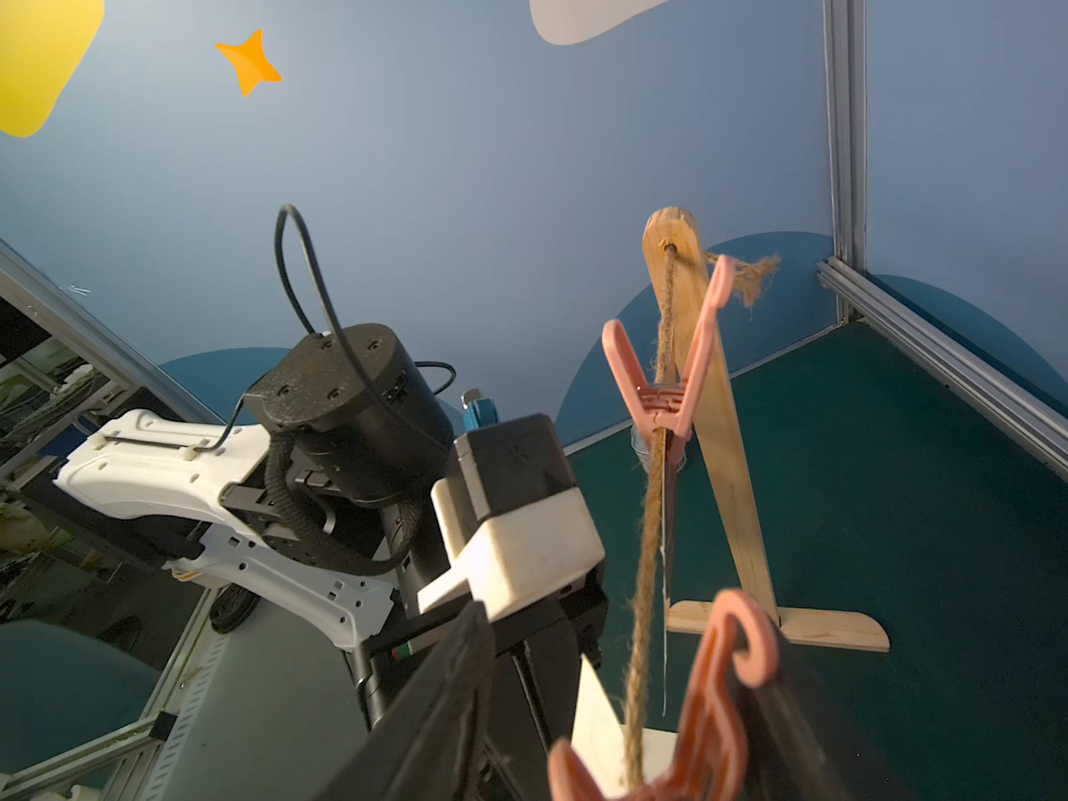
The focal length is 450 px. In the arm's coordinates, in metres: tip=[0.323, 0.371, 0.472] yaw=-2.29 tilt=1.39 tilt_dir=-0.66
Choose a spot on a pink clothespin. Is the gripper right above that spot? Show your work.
Pink clothespin: pixel (713, 701)
Where the gripper would land: below the image
Offset right in the image ≈ 0.022 m
Offset up in the image ≈ -0.016 m (as if seen from straight overhead; perspective puts the point's pixel above the landing spot)
Image right, in the arm's axes = (cos(yaw), sin(yaw)) = (cos(-2.29), sin(-2.29)) = (-0.659, -0.752)
Image up, in the arm's axes = (-sin(yaw), cos(yaw)) = (0.752, -0.659)
Move = offset right × image right + offset up × image up = 0.022 × (-0.659, -0.752) + (-0.016) × (0.752, -0.659) = (-0.027, -0.006) m
Goal = tip + move = (0.323, 0.371) + (-0.027, -0.006) = (0.296, 0.365) m
Length of the move = √((-0.027)² + (-0.006)²) = 0.028 m
Lined up (within 0.02 m)? 0.028 ≥ 0.02, so no
